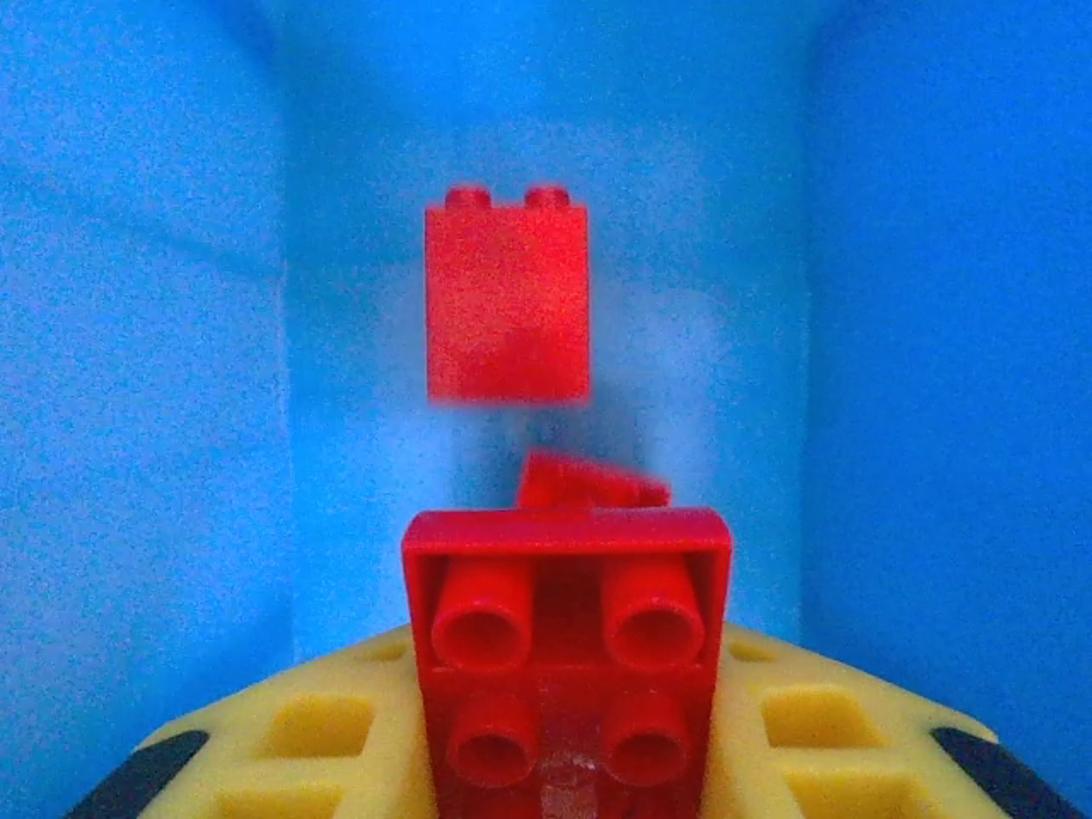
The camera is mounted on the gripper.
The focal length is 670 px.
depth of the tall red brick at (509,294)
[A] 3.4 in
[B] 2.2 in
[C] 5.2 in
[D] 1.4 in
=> [C]
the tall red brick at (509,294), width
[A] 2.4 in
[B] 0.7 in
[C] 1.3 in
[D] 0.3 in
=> [C]
